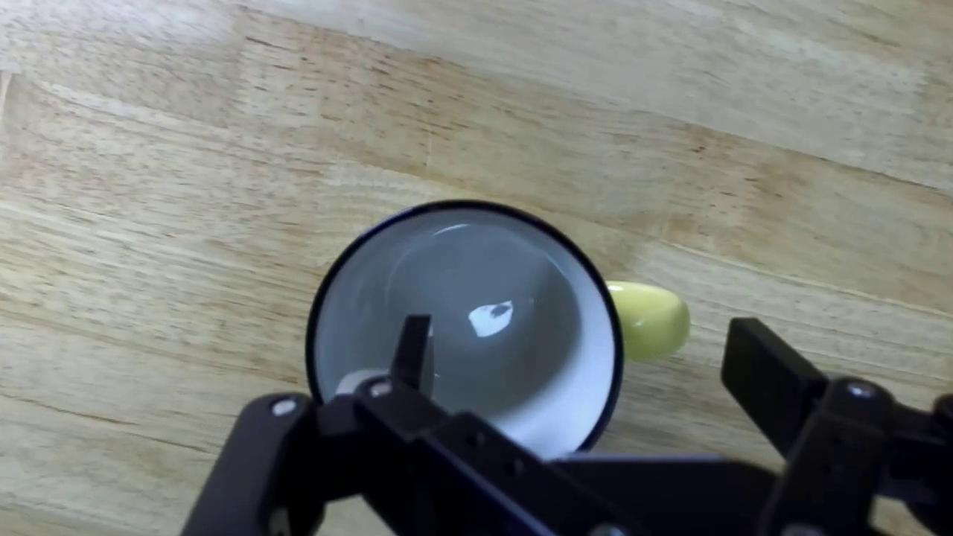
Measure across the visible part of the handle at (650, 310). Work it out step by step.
Physical size ≈ 2.8 cm
Edges: (644, 284), (662, 357)
Size in the image = √((662 - 644)² + (357 - 284)²) = 75 px
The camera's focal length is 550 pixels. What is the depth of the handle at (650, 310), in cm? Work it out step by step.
Distance = focal length × physical size / size in the image = 550 × 2.8 / 75 = 20.5 cm
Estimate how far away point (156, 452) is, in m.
0.26
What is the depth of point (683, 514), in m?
0.08
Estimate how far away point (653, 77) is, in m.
0.23
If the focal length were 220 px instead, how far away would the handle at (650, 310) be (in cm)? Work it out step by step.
Distance = focal length × physical size / size in the image = 220 × 2.8 / 75 = 8.2 cm
